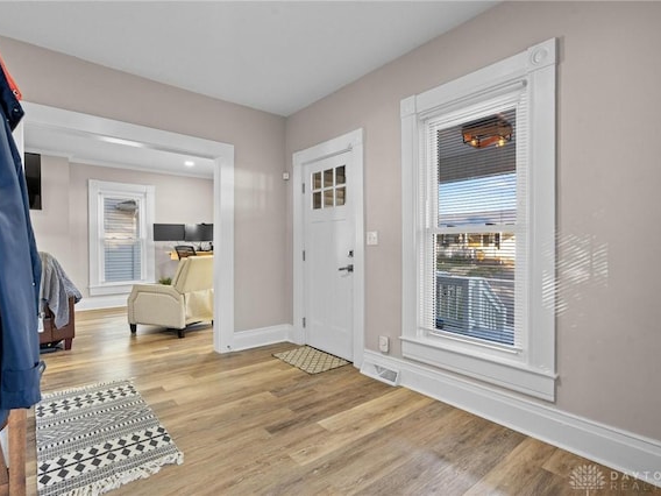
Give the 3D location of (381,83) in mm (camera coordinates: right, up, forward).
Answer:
(422, 1376, 2967)

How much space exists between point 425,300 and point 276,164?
232 cm

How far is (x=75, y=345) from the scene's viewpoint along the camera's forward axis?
151 inches

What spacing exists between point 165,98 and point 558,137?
316cm

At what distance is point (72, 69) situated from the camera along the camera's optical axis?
9.14ft

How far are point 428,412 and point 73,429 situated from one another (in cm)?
217

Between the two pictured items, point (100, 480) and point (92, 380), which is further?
point (92, 380)

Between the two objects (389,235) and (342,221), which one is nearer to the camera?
(389,235)

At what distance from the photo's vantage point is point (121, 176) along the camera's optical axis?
6267mm

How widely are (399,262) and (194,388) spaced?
185 centimetres

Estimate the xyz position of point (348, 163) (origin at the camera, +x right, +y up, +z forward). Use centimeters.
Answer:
(17, 79, 332)

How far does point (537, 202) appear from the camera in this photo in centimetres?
203

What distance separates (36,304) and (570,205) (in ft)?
7.64

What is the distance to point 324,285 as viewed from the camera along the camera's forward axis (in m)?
3.65

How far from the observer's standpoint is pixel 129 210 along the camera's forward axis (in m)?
6.40

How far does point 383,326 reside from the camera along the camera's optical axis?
2946mm

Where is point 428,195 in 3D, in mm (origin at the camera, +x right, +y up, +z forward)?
(737, 398, 2670)

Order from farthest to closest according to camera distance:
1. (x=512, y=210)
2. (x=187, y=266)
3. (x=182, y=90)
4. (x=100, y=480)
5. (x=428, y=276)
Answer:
(x=187, y=266)
(x=182, y=90)
(x=428, y=276)
(x=512, y=210)
(x=100, y=480)

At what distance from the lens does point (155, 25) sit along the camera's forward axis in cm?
242

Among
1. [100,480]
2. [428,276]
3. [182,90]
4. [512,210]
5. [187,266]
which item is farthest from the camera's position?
[187,266]

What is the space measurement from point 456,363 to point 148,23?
10.2 feet

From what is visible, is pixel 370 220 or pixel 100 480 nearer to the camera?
pixel 100 480

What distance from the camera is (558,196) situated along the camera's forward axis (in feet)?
6.43
